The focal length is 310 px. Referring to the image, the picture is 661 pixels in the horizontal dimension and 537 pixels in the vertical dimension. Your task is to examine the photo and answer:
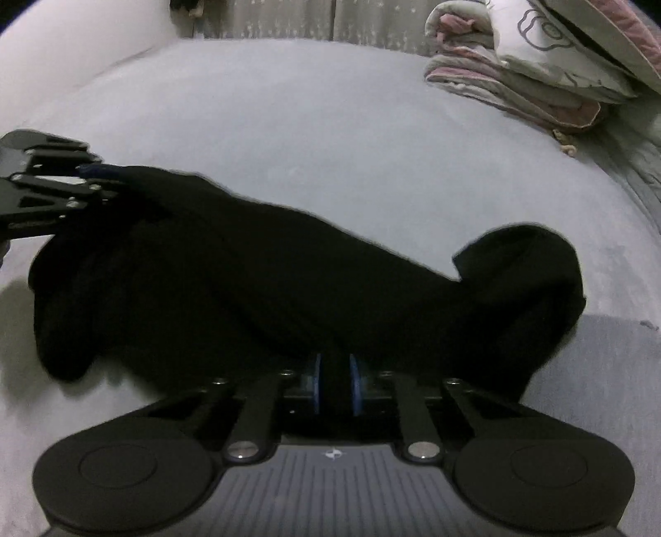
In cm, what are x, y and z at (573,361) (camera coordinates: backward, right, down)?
(-18.9, 19.6, 6.1)

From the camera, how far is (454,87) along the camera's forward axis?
0.613m

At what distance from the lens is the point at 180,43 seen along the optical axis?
1.189m

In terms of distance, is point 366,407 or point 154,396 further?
point 154,396

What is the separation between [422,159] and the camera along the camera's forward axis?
1.145ft

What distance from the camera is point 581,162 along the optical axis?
0.433m

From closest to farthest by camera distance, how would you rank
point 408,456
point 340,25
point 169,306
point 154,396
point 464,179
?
point 408,456
point 154,396
point 169,306
point 464,179
point 340,25

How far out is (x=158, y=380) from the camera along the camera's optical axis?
0.147 m

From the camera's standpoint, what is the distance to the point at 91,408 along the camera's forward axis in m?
0.145

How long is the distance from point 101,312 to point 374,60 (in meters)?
0.977

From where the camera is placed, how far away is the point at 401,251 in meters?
0.246

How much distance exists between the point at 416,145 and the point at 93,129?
2.047 ft

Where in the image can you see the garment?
(247, 269)

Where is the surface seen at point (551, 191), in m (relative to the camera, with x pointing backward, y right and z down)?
(-0.337, 0.306, -0.133)

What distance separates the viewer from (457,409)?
0.073 metres

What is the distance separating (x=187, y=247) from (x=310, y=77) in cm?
59.2

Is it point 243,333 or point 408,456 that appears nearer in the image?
point 408,456

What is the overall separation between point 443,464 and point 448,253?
0.218 metres
